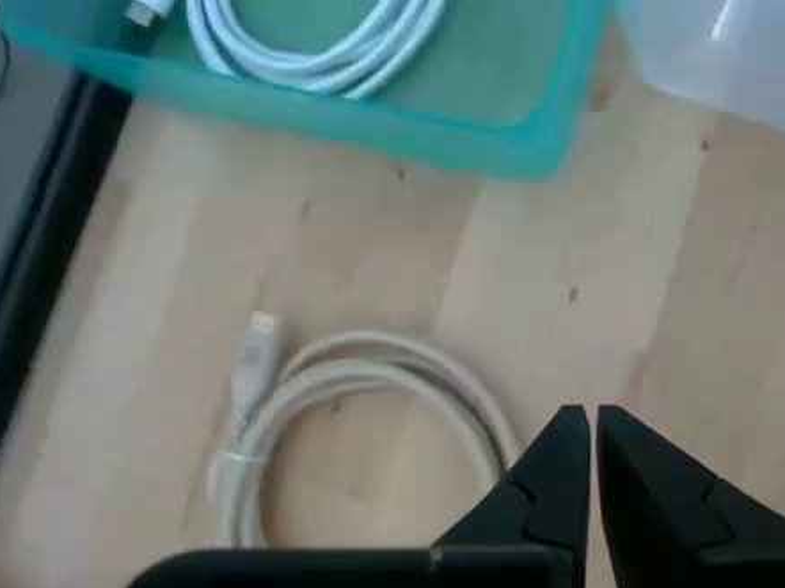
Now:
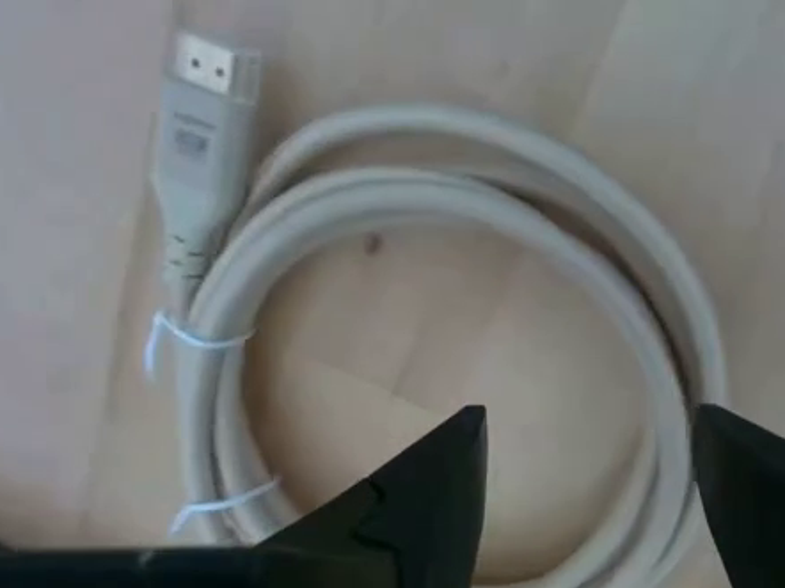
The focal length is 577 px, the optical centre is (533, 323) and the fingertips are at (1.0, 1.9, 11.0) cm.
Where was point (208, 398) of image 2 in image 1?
[241, 492]
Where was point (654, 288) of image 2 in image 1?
[481, 417]
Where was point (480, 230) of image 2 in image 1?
[391, 391]
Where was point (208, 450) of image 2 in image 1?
[236, 528]
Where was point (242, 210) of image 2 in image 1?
[273, 388]
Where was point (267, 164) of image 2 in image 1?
[286, 366]
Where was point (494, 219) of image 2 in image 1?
[401, 380]
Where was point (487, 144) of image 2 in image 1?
[395, 346]
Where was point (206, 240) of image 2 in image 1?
[253, 406]
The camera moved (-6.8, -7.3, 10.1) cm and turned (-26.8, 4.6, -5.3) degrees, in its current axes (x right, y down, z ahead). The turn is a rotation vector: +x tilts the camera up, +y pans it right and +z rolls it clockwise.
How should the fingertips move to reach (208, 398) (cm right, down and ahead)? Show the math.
Same point in image 1: (241, 492)
Lens distortion: small
With the camera's turn undone = (241, 492) rotated by (26.8, -4.6, 5.3) degrees = (182, 187)
Shift in y = 187 − 398 = -211 px
Pixels from centre = 187 − 323 = -136 px
Depth = (focal length × move down − pixels from centre × move ahead) / shift = (577 × (-7.3) − (-136) × 10.1) / (-211) = (-4212.1 − (-1373.6)) / (-211) = -2838.5 / (-211) = 13.5 cm
Right of the camera = (x − centre x) × depth / focal length = (208 − 533) × 13.5 / 577 = -7.6 cm
Down from the camera = (y − centre y) × depth / focal length = (398 − 323) × 13.5 / 577 = 1.8 cm
From the fingertips = (right, down, depth) − fingertips = (-7.6, 1.8, 13.5) − (1.0, 1.9, 11.0) = (-8.6, -0.1, 2.5) cm
If I closed now, would that point be between the fingertips? no
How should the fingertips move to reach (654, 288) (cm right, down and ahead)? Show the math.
Same point in image 1: (481, 417)
Lens distortion: small
With the camera's turn undone = (481, 417) rotated by (26.8, -4.6, 5.3) degrees = (434, 132)
Shift in x = 434 − 654 = -220 px
Pixels from centre = 434 − 533 = -99 px
Depth = (focal length × move right − pixels from centre × move ahead) / shift = (577 × (-6.8) − (-99) × 10.1) / (-220) = (-3923.6 − (-999.9)) / (-220) = -2923.7 / (-220) = 13.3 cm
Right of the camera = (x − centre x) × depth / focal length = (654 − 533) × 13.3 / 577 = 2.8 cm
Down from the camera = (y − centre y) × depth / focal length = (288 − 323) × 13.3 / 577 = -0.8 cm
From the fingertips = (right, down, depth) − fingertips = (2.8, -0.8, 13.3) − (1.0, 1.9, 11.0) = (1.8, -2.7, 2.3) cm
If I closed now, would that point be between the fingertips? no
